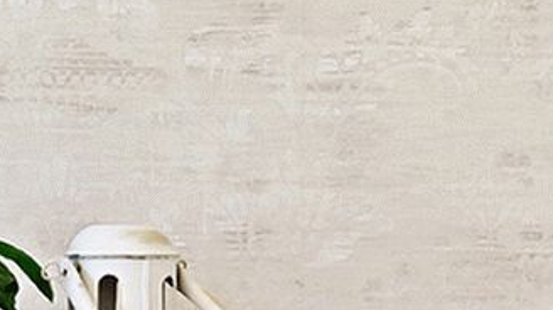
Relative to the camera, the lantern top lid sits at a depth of 4.7 feet.
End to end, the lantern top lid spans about 0.2 feet.
